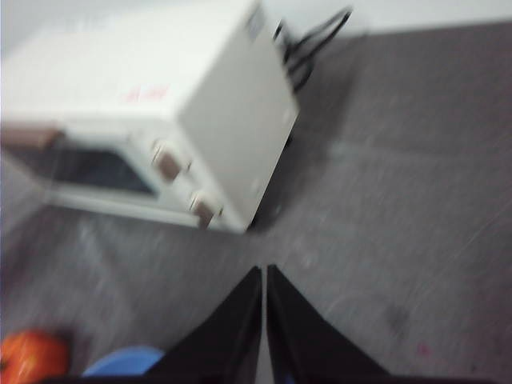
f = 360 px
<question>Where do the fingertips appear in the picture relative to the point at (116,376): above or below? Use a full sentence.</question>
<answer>In the picture, the fingertips are above the point at (116,376).</answer>
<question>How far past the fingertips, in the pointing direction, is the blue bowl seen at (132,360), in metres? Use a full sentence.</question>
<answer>The forward distance from the fingertips along the gripper's axis to the blue bowl seen at (132,360) is 0.147 metres.</answer>
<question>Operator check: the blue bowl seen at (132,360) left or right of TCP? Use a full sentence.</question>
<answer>Aligning the TCP with the blue bowl seen at (132,360) requires a shift to the left.</answer>
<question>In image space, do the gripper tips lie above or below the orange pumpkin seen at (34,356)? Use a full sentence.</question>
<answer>The gripper tips appear above the orange pumpkin seen at (34,356) in the shot.</answer>
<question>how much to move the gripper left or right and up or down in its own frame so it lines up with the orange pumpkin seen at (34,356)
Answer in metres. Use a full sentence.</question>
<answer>The sideways and vertical offset from the gripper's axis to the orange pumpkin seen at (34,356) is 0.229 metres to the left and 0.213 metres down.</answer>
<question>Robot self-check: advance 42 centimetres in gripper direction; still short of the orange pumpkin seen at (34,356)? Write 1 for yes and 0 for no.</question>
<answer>0</answer>
